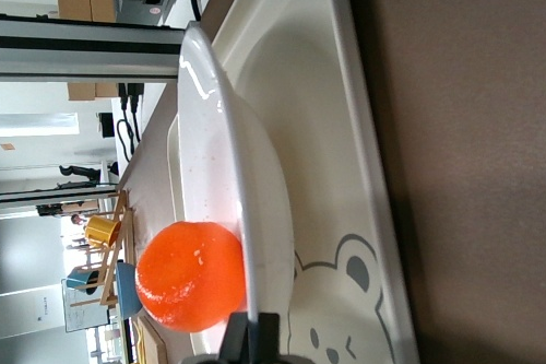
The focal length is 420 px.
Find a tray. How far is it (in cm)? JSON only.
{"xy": [339, 195], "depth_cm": 19.2}
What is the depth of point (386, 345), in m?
0.166
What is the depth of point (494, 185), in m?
0.121
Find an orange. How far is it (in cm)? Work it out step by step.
Pixel: (191, 276)
Opposite edges: (191, 222), (191, 332)
Size in pixels = 332 - 222 = 110 px
Actual size: about 6.8 cm
Depth = focal length * actual size / size in pixels = 420 * 6.8 / 110 = 26.0 cm
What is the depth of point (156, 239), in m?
0.275
